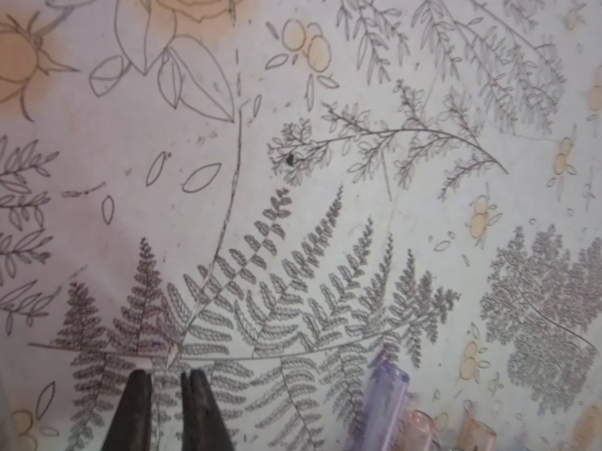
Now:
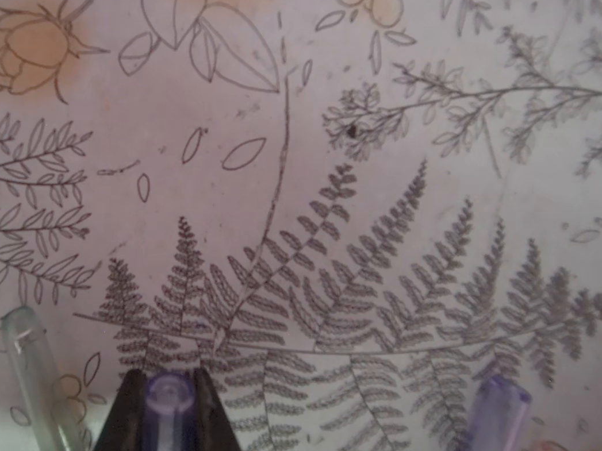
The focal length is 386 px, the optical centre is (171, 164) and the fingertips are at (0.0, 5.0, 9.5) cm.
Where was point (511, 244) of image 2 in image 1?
[397, 254]
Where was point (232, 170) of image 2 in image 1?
[190, 192]
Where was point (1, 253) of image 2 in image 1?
out of view
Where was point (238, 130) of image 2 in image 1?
[198, 155]
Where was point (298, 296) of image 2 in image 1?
[242, 308]
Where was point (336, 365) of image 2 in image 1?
[269, 367]
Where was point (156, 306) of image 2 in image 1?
[114, 328]
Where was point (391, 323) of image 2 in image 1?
[313, 325]
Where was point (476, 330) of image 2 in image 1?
[372, 326]
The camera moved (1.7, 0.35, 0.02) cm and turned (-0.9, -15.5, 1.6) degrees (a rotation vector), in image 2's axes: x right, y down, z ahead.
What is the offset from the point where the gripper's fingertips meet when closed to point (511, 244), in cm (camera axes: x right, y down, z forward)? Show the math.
In image 1: (397, 254)
Lens distortion: small
With the camera's turn undone = (397, 254) rotated by (0.9, 15.5, -1.6) degrees = (570, 259)
Parallax in x = 570 − 511 = 59 px
Pixels from centre = 570 − 171 = 399 px
Depth = (focal length × move right − pixels from centre × move ahead) ÷ parallax = (386 × 1.7 − 399 × 0.02) ÷ 59 = (656.2 − 7.98) ÷ 59 = 648.22 ÷ 59 = 11.0 cm
Right of the camera ≈ 9.7 cm
Down from the camera ≈ 2.1 cm
Offset = (right, down, depth) − fingertips = (9.7, 2.1, 11.0) − (0.0, 5.0, 9.5) = (9.7, -2.9, 1.5) cm
If I closed now, would that point be between the fingertips? no
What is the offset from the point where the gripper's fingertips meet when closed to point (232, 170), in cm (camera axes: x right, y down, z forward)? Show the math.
In image 1: (190, 192)
Lens distortion: small
With the camera's turn undone = (190, 192) rotated by (0.9, 15.5, -1.6) degrees = (299, 185)
Parallax in x = 299 − 232 = 67 px
Pixels from centre = 299 − 171 = 128 px
Depth = (focal length × move right − pixels from centre × move ahead) ÷ parallax = (386 × 1.7 − 128 × 0.02) ÷ 67 = (656.2 − 2.56) ÷ 67 = 653.64 ÷ 67 = 9.8 cm
Right of the camera = (x − centre x) × depth ÷ focal length = (232 − 171) × 9.8 ÷ 386 = 1.5 cm
Down from the camera = (y − centre y) × depth ÷ focal length = (170 − 164) × 9.8 ÷ 386 = 0.2 cm
Offset = (right, down, depth) − fingertips = (1.5, 0.2, 9.8) − (0.0, 5.0, 9.5) = (1.5, -4.8, 0.3) cm
If I closed now, would that point be between the fingertips? no
